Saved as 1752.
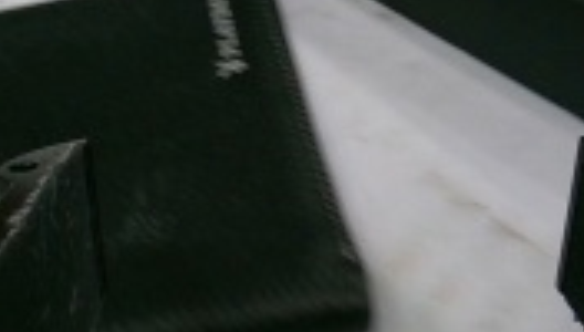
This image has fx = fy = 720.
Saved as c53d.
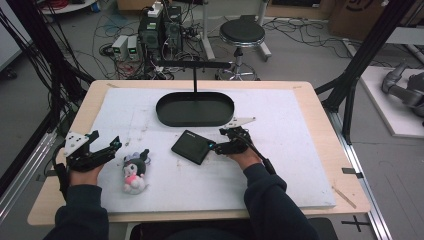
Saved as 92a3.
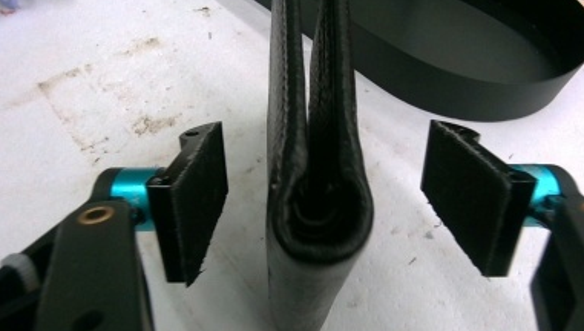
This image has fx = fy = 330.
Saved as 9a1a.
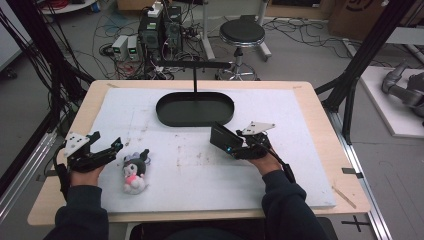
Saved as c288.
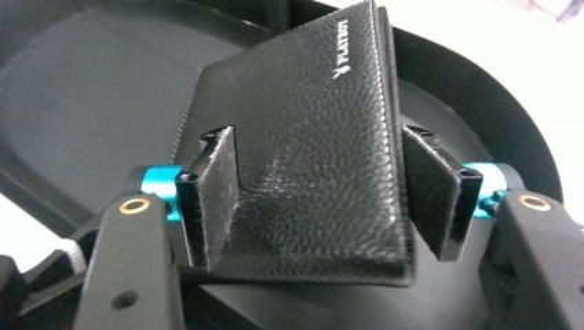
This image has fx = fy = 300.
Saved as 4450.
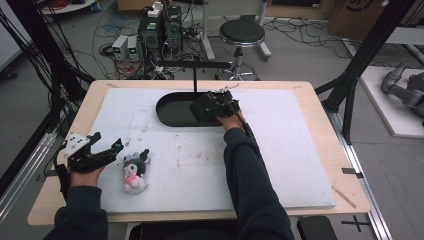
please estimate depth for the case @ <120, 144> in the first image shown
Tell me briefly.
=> Somewhere near 0.16 m.
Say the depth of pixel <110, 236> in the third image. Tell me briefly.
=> Roughly 0.06 m from the viewpoint.
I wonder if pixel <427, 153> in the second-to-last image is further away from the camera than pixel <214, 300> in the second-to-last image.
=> no
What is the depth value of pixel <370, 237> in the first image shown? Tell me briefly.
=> Around 0.15 m.
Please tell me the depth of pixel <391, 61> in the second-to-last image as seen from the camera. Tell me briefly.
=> Looks like 0.12 m.
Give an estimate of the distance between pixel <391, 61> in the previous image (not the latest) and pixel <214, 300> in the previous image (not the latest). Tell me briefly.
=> Estimated: 0.12 m.
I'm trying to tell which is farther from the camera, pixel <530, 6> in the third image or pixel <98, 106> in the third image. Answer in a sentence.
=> The farther one is pixel <530, 6> in the third image.
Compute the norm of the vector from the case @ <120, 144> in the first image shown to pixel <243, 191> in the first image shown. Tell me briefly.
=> Looks like 0.03 m.
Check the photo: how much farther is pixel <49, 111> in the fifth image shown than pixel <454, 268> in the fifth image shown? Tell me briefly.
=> Something like 0.04 m.
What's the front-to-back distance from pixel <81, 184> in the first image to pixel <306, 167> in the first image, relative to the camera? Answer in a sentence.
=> The gap is 0.05 m.
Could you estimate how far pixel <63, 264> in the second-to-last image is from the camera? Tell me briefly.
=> Maybe 0.07 m.
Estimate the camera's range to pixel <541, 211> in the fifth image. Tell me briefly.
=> Close to 0.07 m.
